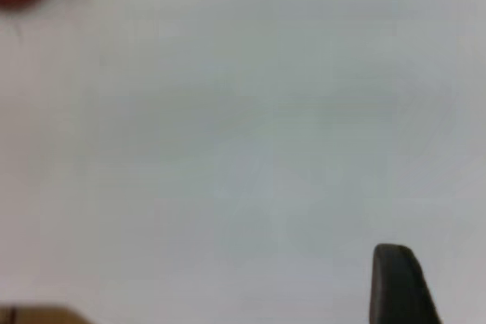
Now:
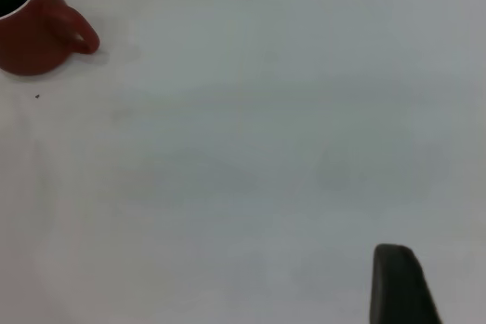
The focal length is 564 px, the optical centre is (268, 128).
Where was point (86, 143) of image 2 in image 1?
[72, 82]
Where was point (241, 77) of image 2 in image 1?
[233, 15]
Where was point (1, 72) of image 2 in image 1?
out of view
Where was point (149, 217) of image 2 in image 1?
[138, 160]
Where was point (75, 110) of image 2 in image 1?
[59, 46]
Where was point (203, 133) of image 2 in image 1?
[194, 74]
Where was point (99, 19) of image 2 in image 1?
out of view
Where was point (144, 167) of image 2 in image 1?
[132, 108]
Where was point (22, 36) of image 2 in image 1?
out of view
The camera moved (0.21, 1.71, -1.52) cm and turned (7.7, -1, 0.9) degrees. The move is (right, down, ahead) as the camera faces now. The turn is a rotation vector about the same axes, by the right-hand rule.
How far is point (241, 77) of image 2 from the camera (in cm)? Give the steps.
Same point in image 1: (233, 15)
Lens distortion: small
Without the rotation = (233, 15) rotated by (-7.7, 1, -0.9) degrees = (242, 93)
Parallax in y = 93 - 77 = 16 px
Pixels from centre = 93 - 128 = -35 px
Depth = (focal length * move down - pixels from centre * move ahead) / parallax = (564 * 1.71 - (-35) * (-1.52)) / 16 = (964.44 - 53.2) / 16 = 911.24 / 16 = 57.0 cm
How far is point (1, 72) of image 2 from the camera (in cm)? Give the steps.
Same point in image 1: out of view, so can't triangulate
Estimated depth ≈ 58.9 cm
